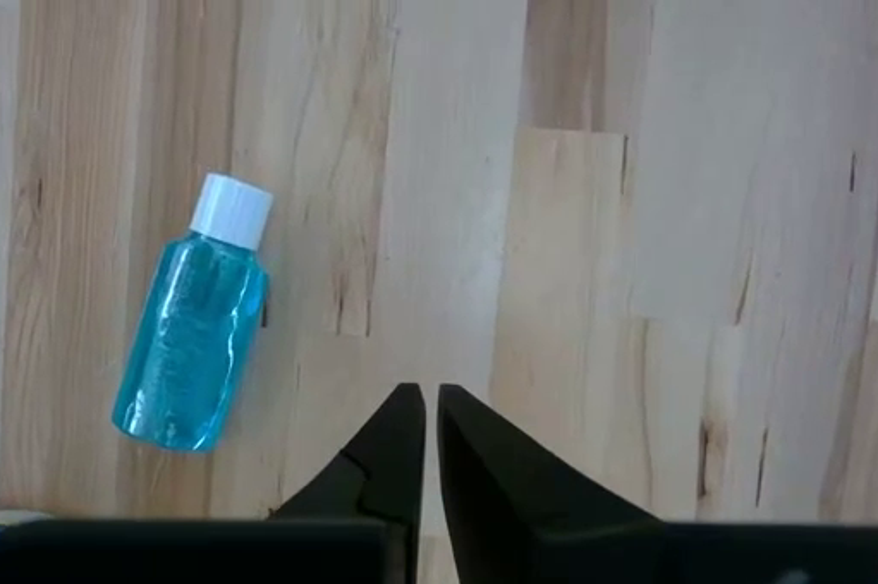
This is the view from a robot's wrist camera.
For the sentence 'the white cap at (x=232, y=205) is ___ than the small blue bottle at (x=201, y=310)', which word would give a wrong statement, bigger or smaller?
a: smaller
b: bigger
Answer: b
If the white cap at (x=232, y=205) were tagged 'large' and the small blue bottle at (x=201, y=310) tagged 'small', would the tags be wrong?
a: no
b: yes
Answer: b
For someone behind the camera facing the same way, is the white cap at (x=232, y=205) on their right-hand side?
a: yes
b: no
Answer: b
